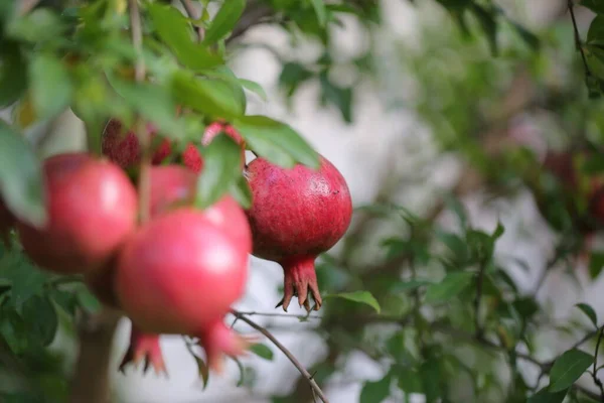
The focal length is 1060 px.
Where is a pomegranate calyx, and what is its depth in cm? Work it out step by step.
Pixel: (300, 283)
Edge pixels: (296, 257), (307, 311)
Size in pixels = √((307 - 296)² + (311 - 257)²) = 55 px
Physical size ≈ 4.1 cm
Distance = focal length × physical size / size in pixels = 1060 × 4.1 / 55 = 79.0 cm
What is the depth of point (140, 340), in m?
0.622
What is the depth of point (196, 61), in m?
0.638
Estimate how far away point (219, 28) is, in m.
0.717
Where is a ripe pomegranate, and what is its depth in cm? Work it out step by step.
Pixel: (298, 221)
Edge pixels: (296, 166), (300, 305)
Size in pixels = √((300 - 296)² + (305 - 166)²) = 139 px
Physical size ≈ 9.6 cm
Distance = focal length × physical size / size in pixels = 1060 × 9.6 / 139 = 73.2 cm
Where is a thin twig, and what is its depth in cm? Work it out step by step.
Pixel: (279, 315)
Edge pixels: (240, 312), (321, 317)
Size in pixels = √((321 - 240)² + (317 - 312)²) = 81 px
Physical size ≈ 6.5 cm
Distance = focal length × physical size / size in pixels = 1060 × 6.5 / 81 = 85.1 cm
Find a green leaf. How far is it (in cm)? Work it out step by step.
Pixel: (276, 141)
Edge pixels: (236, 121), (318, 163)
Size in pixels = √((318 - 236)² + (163 - 121)²) = 92 px
Physical size ≈ 5.4 cm
Distance = focal length × physical size / size in pixels = 1060 × 5.4 / 92 = 62.2 cm
